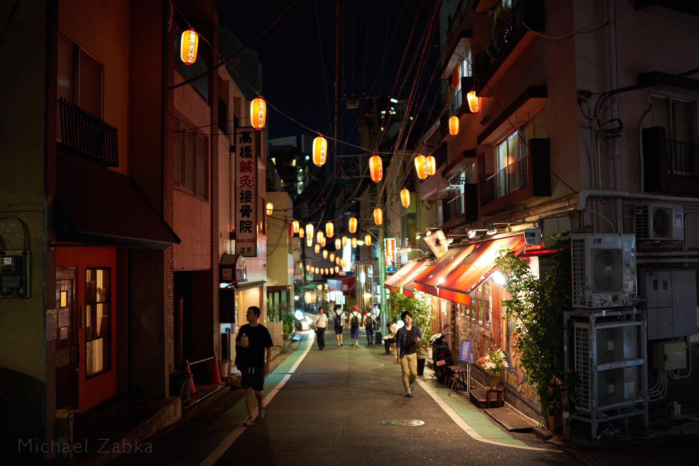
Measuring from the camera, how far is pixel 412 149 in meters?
34.8

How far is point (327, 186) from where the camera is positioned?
238 ft

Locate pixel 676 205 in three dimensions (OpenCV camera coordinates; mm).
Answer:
(6578, -556, 9664)

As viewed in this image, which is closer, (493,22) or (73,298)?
(73,298)

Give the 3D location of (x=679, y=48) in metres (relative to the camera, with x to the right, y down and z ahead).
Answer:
(6.97, -3.89, 10.13)

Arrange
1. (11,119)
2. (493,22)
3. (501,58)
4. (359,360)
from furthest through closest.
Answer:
(359,360) → (493,22) → (501,58) → (11,119)

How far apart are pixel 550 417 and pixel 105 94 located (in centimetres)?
1054

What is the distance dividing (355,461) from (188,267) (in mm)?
8045

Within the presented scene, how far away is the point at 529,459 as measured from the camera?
7.14m

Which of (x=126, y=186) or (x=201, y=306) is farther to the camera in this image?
(x=201, y=306)

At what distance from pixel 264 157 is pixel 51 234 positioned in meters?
19.8

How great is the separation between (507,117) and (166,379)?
398 inches

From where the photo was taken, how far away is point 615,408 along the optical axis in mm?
8609

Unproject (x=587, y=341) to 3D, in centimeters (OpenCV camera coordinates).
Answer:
(418, 191, 845)

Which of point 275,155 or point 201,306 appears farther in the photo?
point 275,155

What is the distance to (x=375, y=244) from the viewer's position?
4325 cm

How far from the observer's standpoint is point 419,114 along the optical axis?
39750mm

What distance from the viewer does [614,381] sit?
8625mm

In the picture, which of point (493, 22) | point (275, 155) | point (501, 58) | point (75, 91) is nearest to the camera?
point (75, 91)

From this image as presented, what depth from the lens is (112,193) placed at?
902cm

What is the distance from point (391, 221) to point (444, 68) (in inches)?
773

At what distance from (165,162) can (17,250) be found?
15.3 ft

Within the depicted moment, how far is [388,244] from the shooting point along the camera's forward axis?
91.7 ft
